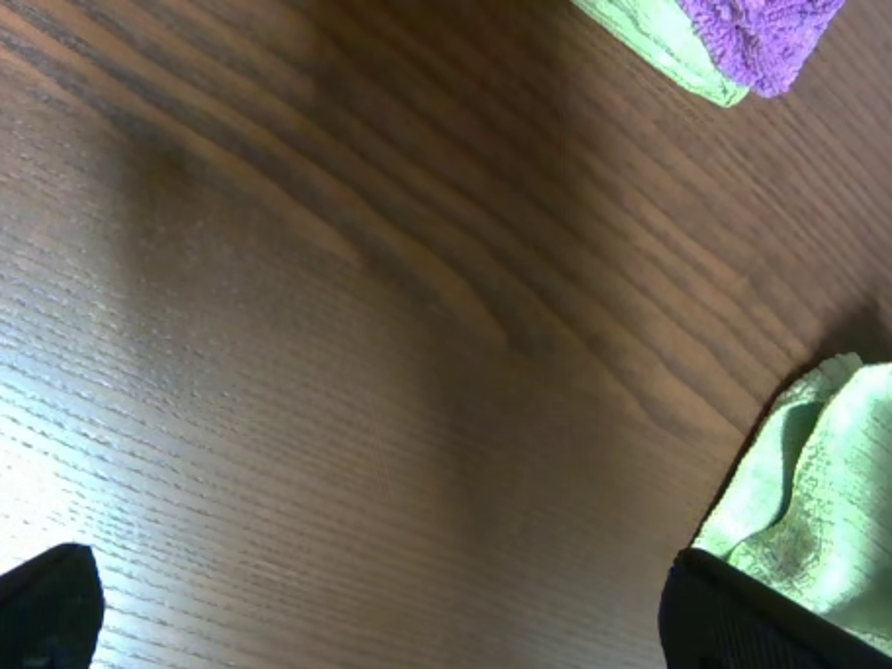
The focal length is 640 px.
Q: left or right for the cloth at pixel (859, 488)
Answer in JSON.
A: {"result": "right"}
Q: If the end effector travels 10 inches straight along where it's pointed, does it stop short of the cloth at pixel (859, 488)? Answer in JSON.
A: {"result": false}
